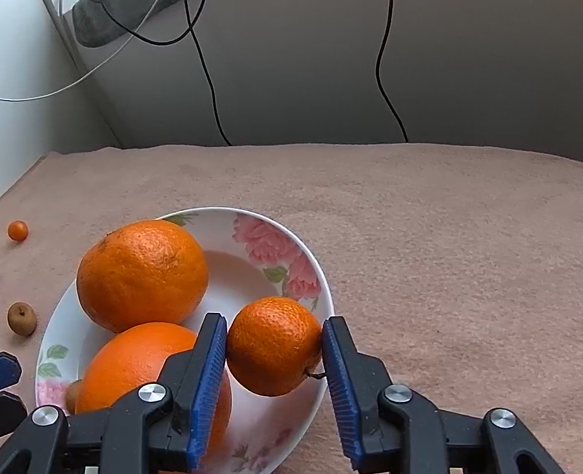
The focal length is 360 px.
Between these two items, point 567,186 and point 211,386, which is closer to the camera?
point 211,386

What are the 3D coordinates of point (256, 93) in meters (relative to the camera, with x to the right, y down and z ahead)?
(-0.042, -0.180, 0.424)

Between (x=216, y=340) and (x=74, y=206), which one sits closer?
(x=216, y=340)

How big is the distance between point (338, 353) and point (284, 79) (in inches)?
14.60

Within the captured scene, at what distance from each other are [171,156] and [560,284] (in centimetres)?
34.9

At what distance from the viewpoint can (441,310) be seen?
0.581 feet

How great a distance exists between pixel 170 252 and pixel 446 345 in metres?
0.144

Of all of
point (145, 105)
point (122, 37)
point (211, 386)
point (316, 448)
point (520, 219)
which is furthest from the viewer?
point (145, 105)

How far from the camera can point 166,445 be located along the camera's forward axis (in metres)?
0.065

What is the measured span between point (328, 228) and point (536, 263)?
13.7 centimetres

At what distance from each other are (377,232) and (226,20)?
0.312 metres

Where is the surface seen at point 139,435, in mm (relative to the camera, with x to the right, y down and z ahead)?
(-31, 42, 62)

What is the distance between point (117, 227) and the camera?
28.9 cm

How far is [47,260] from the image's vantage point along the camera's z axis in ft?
0.938

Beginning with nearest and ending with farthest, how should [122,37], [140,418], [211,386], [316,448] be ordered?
[140,418], [211,386], [316,448], [122,37]

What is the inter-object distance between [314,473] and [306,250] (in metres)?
0.110

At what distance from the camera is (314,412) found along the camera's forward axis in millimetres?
127

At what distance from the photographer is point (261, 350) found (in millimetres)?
115

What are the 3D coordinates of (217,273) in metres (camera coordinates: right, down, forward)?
(-0.045, 0.022, 0.214)

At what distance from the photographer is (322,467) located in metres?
0.137

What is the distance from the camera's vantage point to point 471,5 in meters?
0.264

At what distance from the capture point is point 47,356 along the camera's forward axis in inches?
6.90

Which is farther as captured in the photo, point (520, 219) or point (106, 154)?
point (106, 154)
